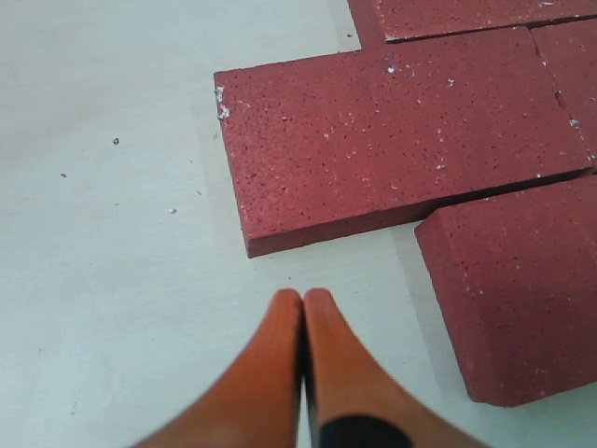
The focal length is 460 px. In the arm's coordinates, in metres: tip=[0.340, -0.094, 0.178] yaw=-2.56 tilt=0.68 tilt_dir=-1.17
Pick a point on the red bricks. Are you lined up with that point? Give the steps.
Red bricks: at (392, 131)
Going straight down, the gripper lands at: (257, 339)
Error right in the image ≈ 0.081 m
Error up in the image ≈ 0.131 m
Image right, in the arm's axes = (cos(yaw), sin(yaw)) = (cos(-2.56), sin(-2.56)) = (-0.836, -0.549)
Image up, in the arm's axes = (-sin(yaw), cos(yaw)) = (0.549, -0.836)
Move = error right × image right + error up × image up = 0.081 × (-0.836, -0.549) + 0.131 × (0.549, -0.836) = (0.004, -0.154) m
Target = tip + move = (0.340, -0.094) + (0.004, -0.154) = (0.344, -0.248) m
Length of the move = √(0.004² + (-0.154)²) = 0.154 m
Lined up (within 0.02 m)? 0.154 ≥ 0.02, so no
